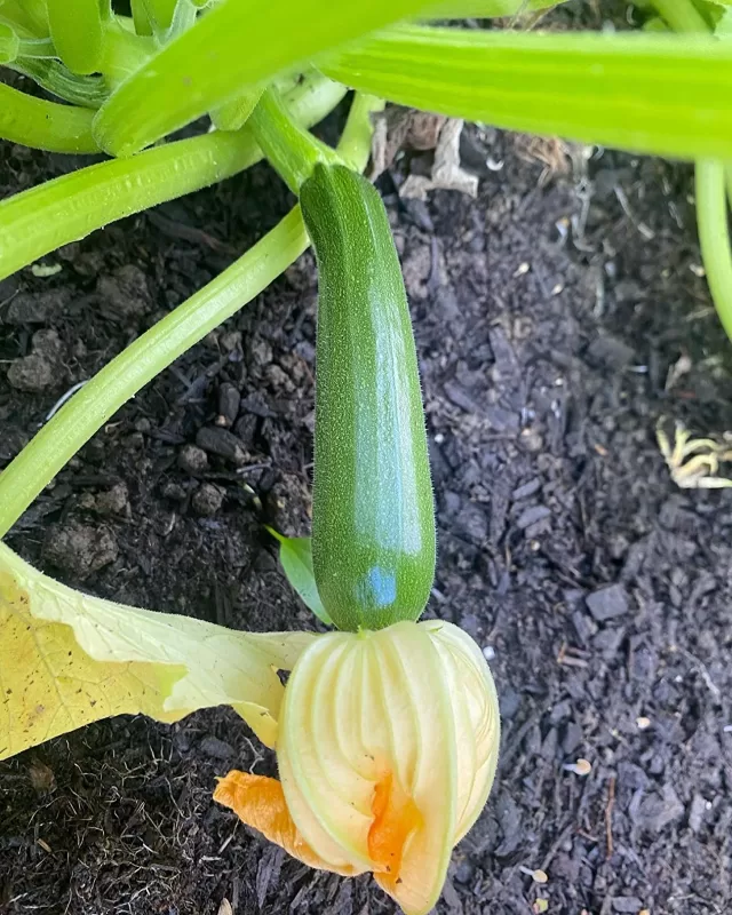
I need the actual distance from the zucchini at pixel (365, 415) to the spot at (721, 615), not the on-screen one. In cm, please. Tell me briefly.
It comes to 24.1 centimetres.
Could you check which is nearer to the camera, the zucchini at pixel (365, 415) or the spot at (506, 455)? Tell me briefly.
Pretty sure it's the zucchini at pixel (365, 415).
depth from camera for the yellow flower petal at pixel (269, 816)
In cm, please. Tell me briefly.
38.7 centimetres from the camera.
Looking at this photo, would you say the spot at (721, 615) is nearer to the camera than the green stem at pixel (287, 141)? True or false?
false
From where this photo was taken, how far away is the spot at (636, 619), in cm? Tell me briefly.
Somewhere near 56.4 centimetres.
what is distance of the spot at (26, 765) to the camera
In cm, please. Tell me briefly.
I'd say 45.5 centimetres.
Estimate the true distance between the green stem at pixel (287, 141) and the yellow flower petal at pixel (269, 816). In cm, please. Tell me briefly.
~23.9 centimetres
